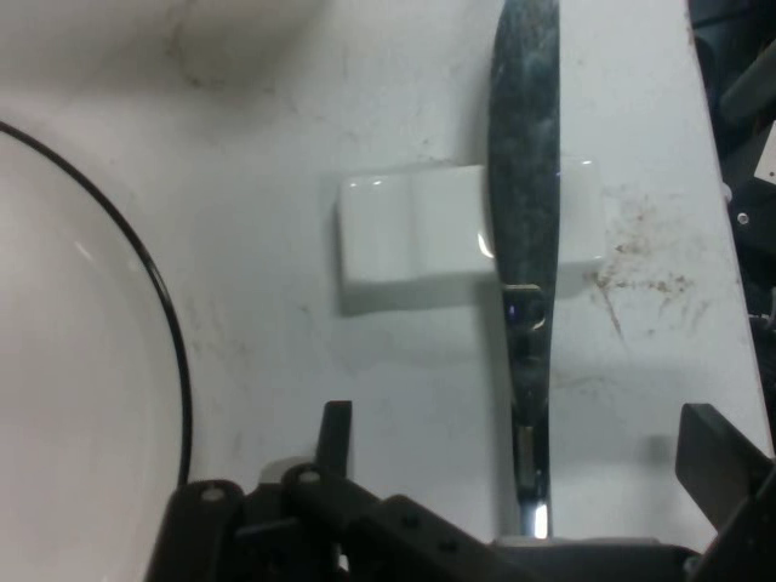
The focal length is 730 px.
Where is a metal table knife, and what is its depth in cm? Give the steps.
Position in the image: (524, 126)
Opposite edges: (497, 268), (557, 268)
Apparent span = 557 - 497 = 60 px
Real span ≈ 1.5 cm
Distance = focal length * real span / apparent span = 730 * 1.5 / 60 = 18.2 cm
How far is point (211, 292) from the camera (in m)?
0.211
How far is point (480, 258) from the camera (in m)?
0.194
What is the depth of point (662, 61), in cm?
21.7
